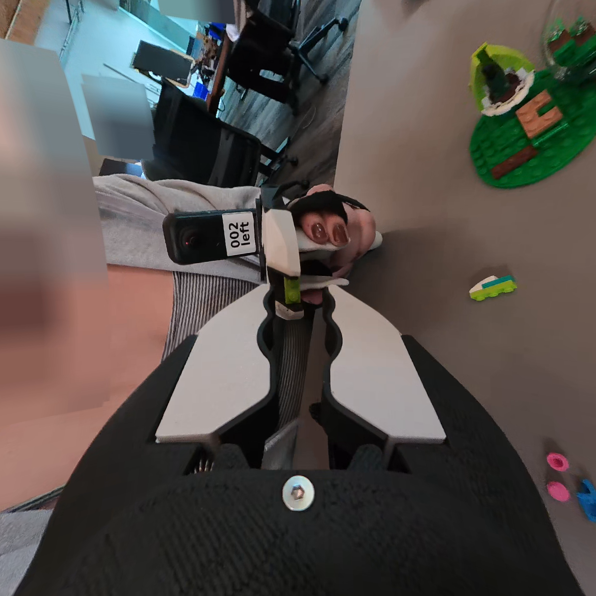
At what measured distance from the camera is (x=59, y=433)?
232 mm

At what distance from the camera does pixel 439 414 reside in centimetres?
6.7

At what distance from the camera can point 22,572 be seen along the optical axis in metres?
0.193

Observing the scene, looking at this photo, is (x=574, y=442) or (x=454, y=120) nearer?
(x=574, y=442)

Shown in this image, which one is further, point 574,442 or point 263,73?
point 263,73

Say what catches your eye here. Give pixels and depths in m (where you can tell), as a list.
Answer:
- round green brick garden (524,149): 0.173 m
- grey table (433,349)
- small lime green plastic brick (291,290): 0.141 m

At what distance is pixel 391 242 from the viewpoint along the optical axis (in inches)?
10.17

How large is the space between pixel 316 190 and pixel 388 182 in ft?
0.348

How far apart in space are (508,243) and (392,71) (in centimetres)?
26.6

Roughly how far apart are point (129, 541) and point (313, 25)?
3.667 meters

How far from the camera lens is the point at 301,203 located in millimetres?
180

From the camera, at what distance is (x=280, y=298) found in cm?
15.6

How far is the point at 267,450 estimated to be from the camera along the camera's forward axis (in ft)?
0.953

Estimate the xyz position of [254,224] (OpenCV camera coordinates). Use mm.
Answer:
(-42, -71, 265)

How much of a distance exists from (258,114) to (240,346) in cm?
414.8

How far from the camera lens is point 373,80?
1.132 ft

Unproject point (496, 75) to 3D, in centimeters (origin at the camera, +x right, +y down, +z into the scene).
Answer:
(11.9, -13.3, 16.6)

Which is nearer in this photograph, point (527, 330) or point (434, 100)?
point (527, 330)
